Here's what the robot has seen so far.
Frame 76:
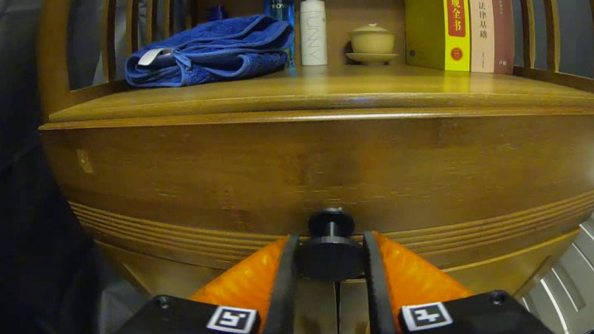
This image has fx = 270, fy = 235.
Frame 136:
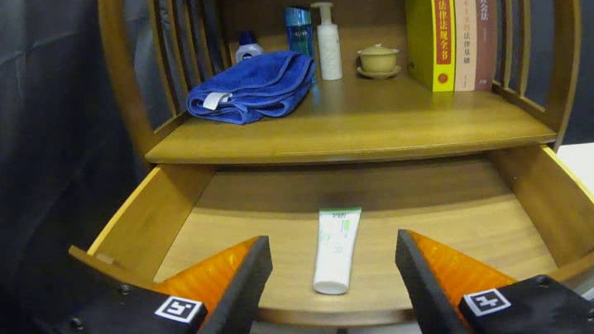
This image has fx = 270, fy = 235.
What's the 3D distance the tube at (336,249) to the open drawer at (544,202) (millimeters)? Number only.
271

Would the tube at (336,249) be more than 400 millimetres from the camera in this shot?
No.

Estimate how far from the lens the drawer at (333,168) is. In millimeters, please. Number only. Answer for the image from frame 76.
138

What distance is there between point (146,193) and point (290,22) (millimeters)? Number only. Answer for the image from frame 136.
435

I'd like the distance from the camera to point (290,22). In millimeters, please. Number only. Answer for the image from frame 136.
452

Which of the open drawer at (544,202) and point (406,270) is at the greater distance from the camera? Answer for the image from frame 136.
open drawer at (544,202)

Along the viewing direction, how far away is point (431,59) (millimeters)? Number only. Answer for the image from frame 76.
319

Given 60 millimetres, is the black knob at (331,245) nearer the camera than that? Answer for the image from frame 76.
No.

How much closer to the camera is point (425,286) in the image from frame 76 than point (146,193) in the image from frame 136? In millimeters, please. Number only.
217

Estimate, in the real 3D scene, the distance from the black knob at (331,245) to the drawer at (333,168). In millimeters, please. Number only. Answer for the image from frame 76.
46

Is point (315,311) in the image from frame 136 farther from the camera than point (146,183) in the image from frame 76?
Yes.

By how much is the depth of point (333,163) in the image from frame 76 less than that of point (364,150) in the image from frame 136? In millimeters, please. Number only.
138

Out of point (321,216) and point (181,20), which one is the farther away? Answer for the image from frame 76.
point (181,20)

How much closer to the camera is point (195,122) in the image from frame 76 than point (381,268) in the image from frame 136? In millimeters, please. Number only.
136

